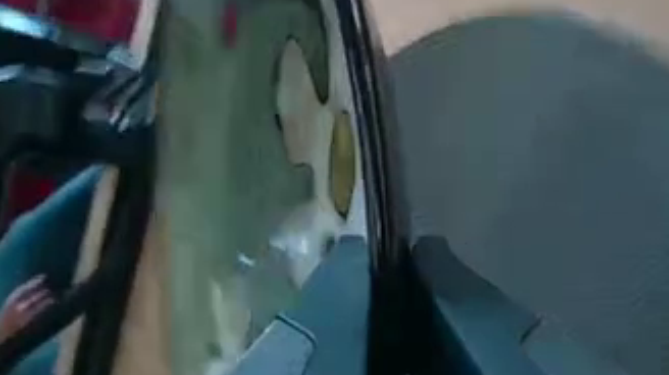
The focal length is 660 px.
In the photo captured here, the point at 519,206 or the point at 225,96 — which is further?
the point at 519,206

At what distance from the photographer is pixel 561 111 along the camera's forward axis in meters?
0.31

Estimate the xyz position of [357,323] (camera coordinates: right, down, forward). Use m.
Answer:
(0.003, 0.015, 0.074)

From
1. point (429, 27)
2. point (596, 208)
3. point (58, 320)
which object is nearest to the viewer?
point (596, 208)

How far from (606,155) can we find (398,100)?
0.504 feet

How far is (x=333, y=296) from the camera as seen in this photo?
0.264 ft

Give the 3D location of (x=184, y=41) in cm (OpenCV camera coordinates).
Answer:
(-4.5, -4.4, 19.7)

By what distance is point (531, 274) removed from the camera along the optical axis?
316mm

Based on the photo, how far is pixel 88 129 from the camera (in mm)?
631

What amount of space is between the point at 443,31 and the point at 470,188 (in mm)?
100

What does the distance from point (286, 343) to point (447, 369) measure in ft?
0.06

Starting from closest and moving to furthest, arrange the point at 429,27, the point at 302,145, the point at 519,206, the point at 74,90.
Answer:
the point at 302,145
the point at 519,206
the point at 429,27
the point at 74,90

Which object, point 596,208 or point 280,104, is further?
point 596,208

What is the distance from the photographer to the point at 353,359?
66 mm

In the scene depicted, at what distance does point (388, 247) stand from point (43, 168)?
596 millimetres

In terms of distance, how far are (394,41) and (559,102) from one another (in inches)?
5.66

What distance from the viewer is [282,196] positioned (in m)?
0.17

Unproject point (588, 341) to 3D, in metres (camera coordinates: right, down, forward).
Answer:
(0.110, 0.066, 0.288)

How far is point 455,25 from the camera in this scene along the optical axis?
1.258 ft

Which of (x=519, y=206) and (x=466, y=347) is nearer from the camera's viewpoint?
(x=466, y=347)

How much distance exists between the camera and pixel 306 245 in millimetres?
157

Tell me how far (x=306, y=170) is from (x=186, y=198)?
62mm

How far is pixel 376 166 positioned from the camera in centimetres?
10.0
